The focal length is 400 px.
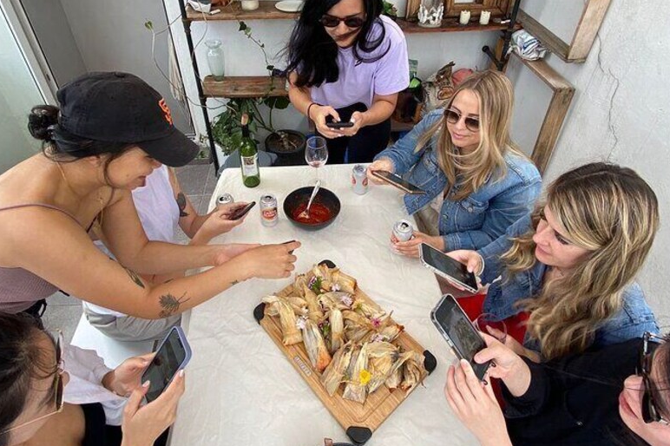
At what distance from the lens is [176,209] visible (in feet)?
5.81

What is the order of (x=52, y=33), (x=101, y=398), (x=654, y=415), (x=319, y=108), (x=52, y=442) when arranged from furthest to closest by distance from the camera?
(x=52, y=33)
(x=319, y=108)
(x=101, y=398)
(x=52, y=442)
(x=654, y=415)

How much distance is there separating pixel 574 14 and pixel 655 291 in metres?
1.72

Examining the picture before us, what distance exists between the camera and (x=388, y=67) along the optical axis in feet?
7.21

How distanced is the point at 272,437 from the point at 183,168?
302 cm

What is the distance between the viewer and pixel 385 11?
2.88 meters

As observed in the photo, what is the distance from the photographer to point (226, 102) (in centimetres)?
347

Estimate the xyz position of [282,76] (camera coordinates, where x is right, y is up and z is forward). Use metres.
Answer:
(-0.41, 1.13, 3.14)

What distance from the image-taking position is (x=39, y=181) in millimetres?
1108

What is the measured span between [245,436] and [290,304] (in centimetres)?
41

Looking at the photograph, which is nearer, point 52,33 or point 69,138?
point 69,138

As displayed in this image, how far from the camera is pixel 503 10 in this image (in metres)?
3.14

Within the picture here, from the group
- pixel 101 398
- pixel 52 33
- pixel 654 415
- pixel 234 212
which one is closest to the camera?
pixel 654 415

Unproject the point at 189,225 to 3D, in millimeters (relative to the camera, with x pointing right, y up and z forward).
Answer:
(-665, -10, 1827)

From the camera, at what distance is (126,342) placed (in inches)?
62.7

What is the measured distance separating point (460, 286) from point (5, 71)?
11.3 feet

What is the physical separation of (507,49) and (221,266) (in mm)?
2961

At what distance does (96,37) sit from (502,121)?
346 cm

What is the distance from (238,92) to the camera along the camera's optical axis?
10.3 feet

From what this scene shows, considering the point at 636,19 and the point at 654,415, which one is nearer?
the point at 654,415

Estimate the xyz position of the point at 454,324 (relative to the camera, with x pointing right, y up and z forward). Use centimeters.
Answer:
(32, -27, 110)

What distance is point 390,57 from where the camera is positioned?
2174mm
